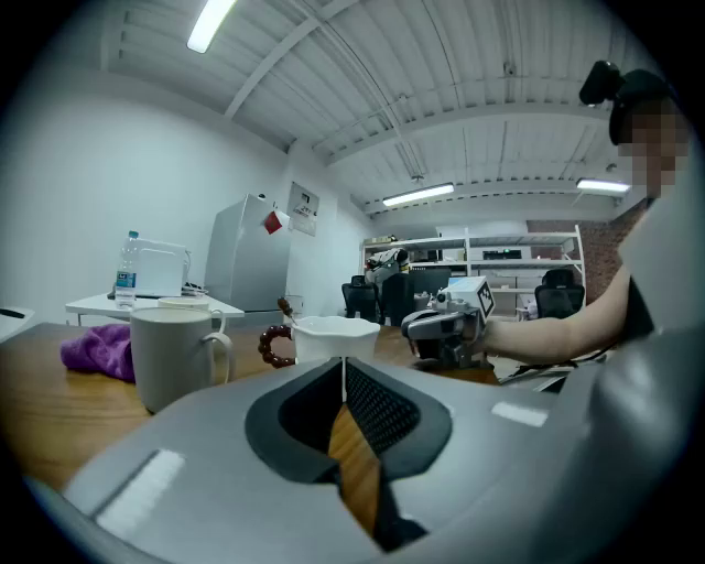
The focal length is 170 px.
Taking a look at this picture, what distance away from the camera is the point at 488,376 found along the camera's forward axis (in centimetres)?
23.2

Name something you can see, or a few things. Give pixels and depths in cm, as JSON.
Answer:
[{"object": "bowl", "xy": [329, 337], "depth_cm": 19.8}]

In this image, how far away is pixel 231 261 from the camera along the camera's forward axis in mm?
1094

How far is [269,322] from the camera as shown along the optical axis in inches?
53.45

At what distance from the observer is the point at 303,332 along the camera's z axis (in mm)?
212
